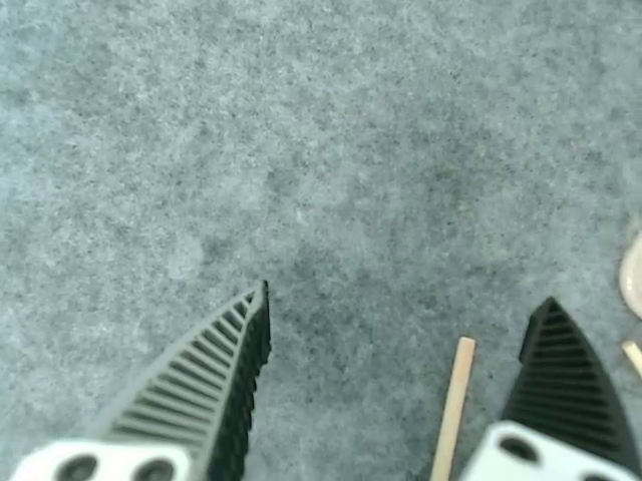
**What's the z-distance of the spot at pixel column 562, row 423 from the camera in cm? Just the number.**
8.3

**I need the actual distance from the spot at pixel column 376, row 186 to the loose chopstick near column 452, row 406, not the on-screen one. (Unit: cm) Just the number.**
8.0

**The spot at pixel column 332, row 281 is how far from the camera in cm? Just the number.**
15.3

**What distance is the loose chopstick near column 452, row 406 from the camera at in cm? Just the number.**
15.6

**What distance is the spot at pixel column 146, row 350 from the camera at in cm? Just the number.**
14.5

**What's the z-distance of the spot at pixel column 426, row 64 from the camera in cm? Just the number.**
15.9

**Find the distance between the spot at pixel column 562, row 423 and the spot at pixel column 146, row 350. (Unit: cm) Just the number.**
11.7

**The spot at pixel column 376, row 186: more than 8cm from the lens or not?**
Yes.

